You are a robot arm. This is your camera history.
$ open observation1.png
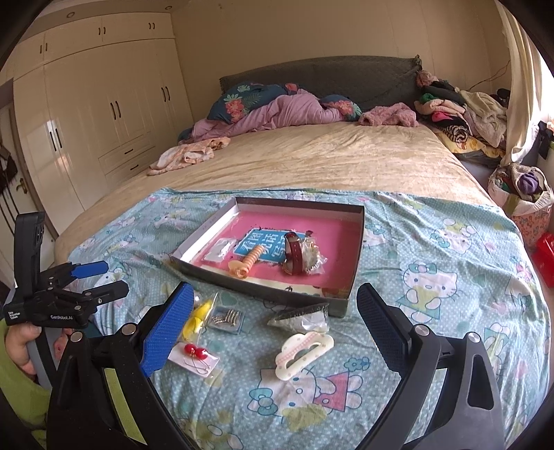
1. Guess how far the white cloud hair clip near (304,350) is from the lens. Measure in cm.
21.1 cm
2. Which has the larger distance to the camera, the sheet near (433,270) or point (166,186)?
point (166,186)
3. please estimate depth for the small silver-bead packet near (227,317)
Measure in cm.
26.1 cm
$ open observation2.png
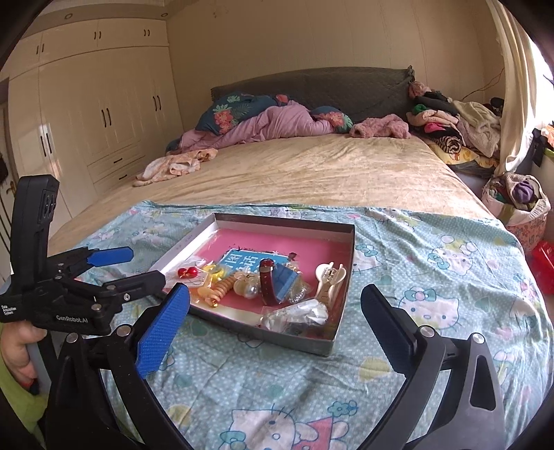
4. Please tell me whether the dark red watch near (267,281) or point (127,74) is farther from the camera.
point (127,74)
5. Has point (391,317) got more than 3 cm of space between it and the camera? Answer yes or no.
yes
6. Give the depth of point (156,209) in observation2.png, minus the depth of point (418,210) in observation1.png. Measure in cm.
25.3 cm
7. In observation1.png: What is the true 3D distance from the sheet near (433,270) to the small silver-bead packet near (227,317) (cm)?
31.5 cm
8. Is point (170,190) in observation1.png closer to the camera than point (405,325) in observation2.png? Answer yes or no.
no
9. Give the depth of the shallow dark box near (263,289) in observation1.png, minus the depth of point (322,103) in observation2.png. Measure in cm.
-142.5 cm
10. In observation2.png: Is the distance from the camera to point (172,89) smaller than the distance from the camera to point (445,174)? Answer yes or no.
no
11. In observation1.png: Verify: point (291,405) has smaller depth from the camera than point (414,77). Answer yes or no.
yes
